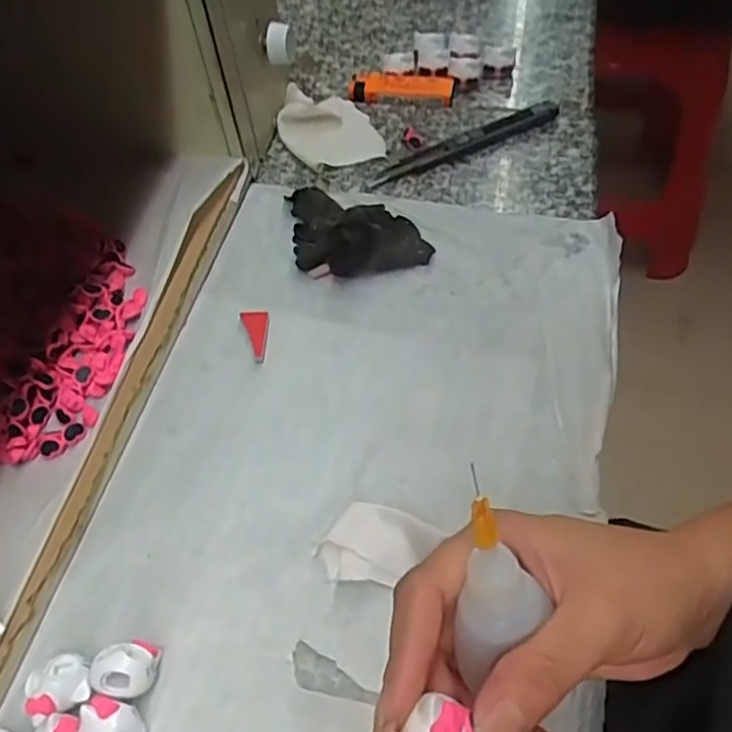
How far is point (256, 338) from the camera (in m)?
0.39
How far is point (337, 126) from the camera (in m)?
0.48
